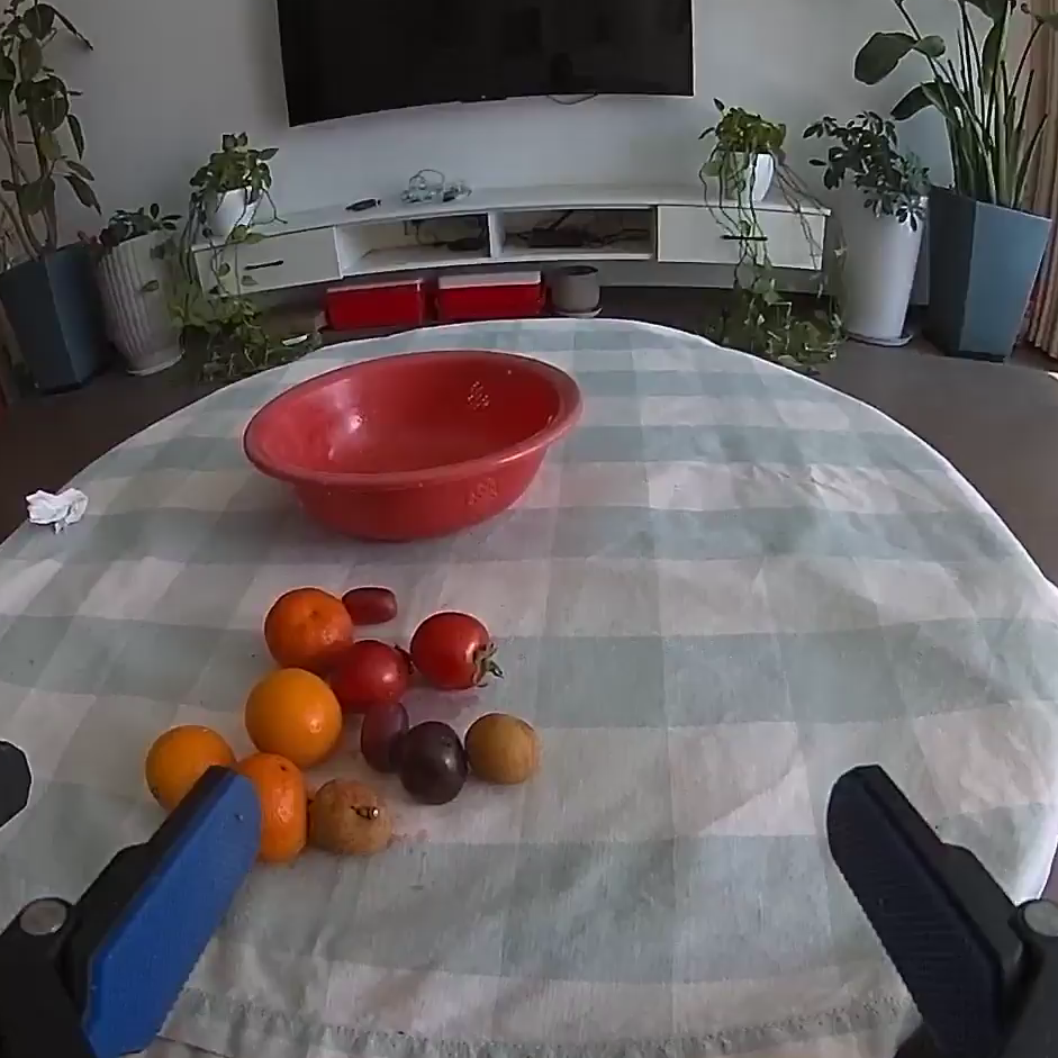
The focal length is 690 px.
Pushing it toward the image centre, which direction does the white tissue go: left or right?
A. right B. left
Answer:
A. right
For an observer opposite the camera and looking at it, does the white tissue appear to the right of the small red tomato @ (x=455, y=654)?
A. yes B. no
Answer:
A. yes
Counting pixel columns from the left edge, does the brown fruit @ (x=349, y=822) come after the middle column?
A. no B. yes
Answer:
A. no
